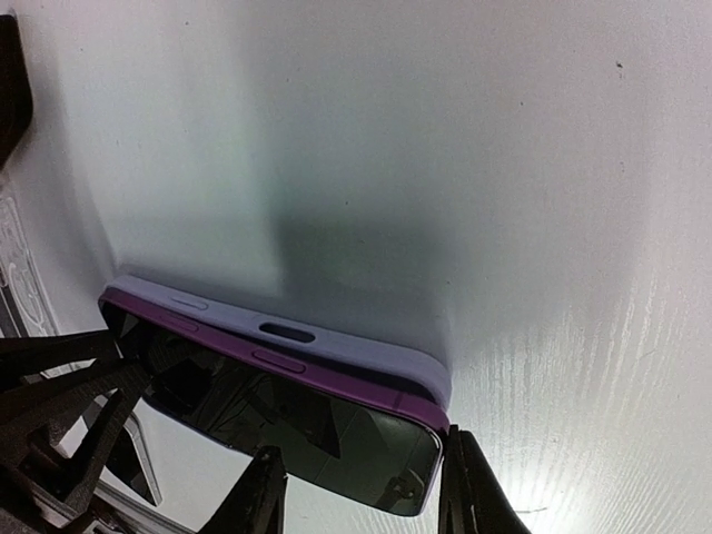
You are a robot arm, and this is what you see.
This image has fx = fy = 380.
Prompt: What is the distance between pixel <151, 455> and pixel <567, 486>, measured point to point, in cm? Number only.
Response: 26.5

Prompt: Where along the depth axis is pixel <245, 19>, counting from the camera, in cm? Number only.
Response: 9.1

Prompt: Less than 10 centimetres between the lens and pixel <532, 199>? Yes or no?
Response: Yes.

